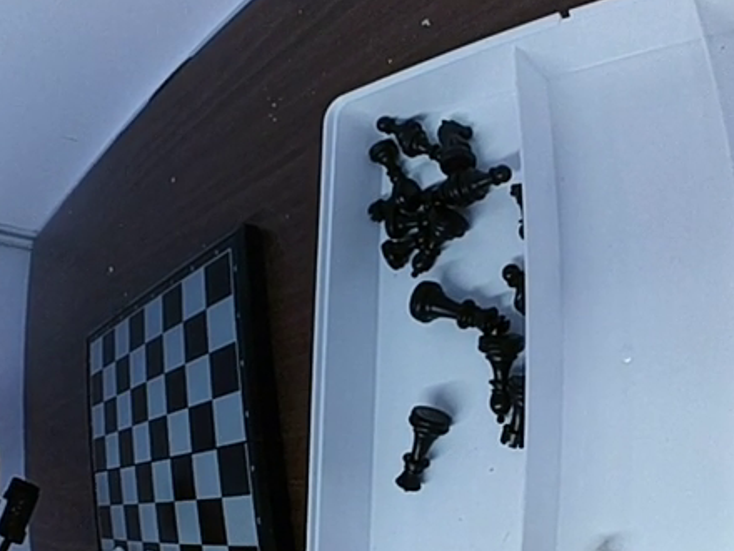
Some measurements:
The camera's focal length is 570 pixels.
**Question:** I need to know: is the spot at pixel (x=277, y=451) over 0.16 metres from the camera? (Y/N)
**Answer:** Y

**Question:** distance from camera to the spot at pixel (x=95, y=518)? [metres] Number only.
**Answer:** 0.465

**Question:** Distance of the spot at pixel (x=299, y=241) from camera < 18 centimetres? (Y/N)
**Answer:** N

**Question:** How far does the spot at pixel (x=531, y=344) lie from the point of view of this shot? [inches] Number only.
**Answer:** 8.0

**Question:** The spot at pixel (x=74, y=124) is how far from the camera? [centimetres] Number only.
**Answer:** 62.4

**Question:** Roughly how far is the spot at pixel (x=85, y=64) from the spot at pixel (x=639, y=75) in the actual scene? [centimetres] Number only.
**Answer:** 54.8

